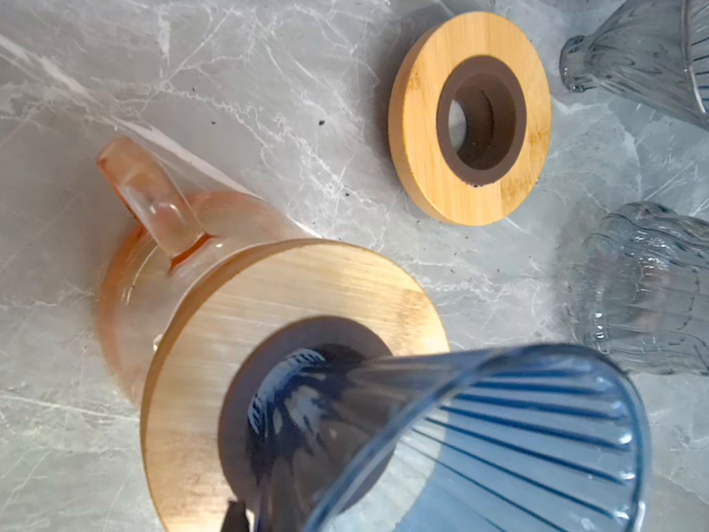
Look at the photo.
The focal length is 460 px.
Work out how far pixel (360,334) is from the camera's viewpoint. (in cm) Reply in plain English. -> The depth of pixel (360,334) is 13.6 cm.
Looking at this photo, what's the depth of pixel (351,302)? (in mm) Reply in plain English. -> In camera coordinates, pixel (351,302) has a depth of 133 mm.
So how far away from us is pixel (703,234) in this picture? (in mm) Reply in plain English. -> The distance from the camera to pixel (703,234) is 312 mm.
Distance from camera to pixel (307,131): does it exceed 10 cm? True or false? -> true
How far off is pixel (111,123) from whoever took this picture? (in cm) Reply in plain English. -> Along the camera's viewing axis, pixel (111,123) is 18.0 cm out.
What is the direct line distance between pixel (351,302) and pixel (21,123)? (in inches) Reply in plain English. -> The distance separating pixel (351,302) and pixel (21,123) is roughly 5.8 in.
